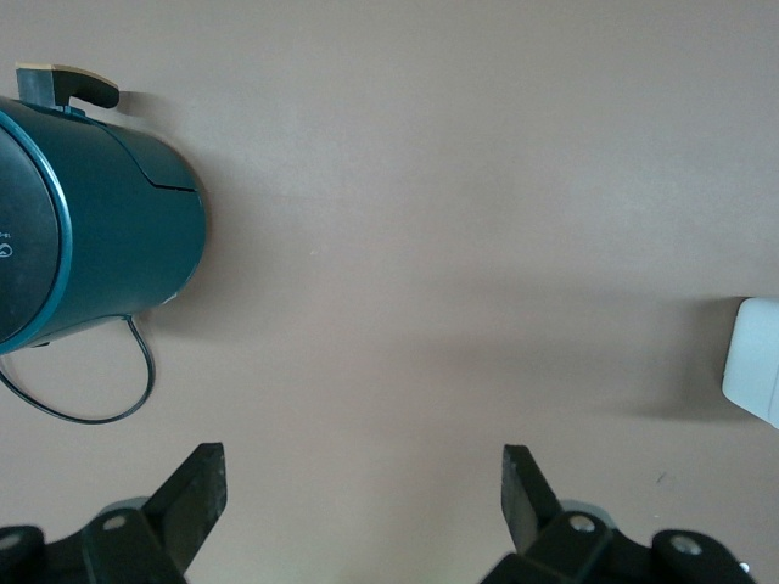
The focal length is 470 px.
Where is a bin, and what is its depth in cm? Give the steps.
Position in the image: (756, 376)
Endpoints: (750, 298), (750, 413)
Size in pixels = 413 − 298 = 115 px
Real size ≈ 14.1 cm
Depth = focal length × real size ÷ size in pixels = 470 × 14.1 ÷ 115 = 57.6 cm
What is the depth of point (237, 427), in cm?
64.7
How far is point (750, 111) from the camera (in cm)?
57.0
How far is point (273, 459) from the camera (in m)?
0.65
